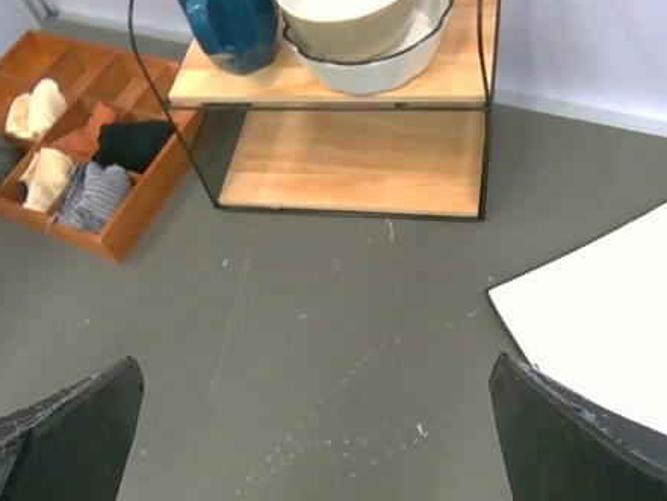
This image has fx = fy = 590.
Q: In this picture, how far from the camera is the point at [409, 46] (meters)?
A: The depth is 0.475 m.
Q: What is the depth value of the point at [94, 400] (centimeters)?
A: Looks like 11.6 cm.
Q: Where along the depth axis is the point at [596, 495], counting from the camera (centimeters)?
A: The depth is 9.1 cm.
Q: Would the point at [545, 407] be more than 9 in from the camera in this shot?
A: no
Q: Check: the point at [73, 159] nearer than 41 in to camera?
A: yes
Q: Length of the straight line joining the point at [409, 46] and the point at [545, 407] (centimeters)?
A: Estimated: 41.0 cm.
